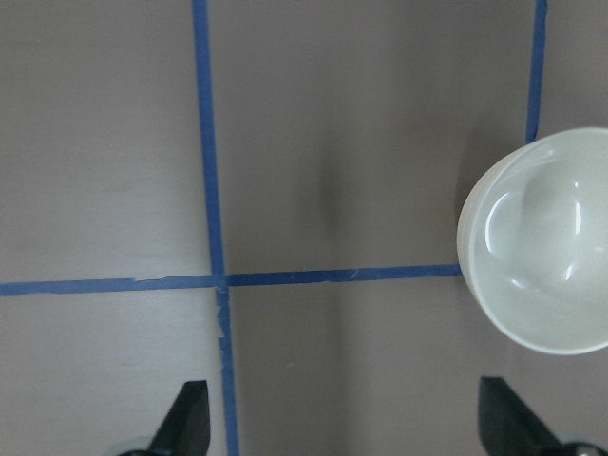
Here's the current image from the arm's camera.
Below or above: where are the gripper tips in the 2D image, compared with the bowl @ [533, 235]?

below

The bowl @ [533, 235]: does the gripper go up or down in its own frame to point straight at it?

up

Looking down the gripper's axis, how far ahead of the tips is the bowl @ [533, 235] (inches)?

approx. 7.8 in

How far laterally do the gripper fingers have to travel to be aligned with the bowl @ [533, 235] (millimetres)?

167 mm to the right

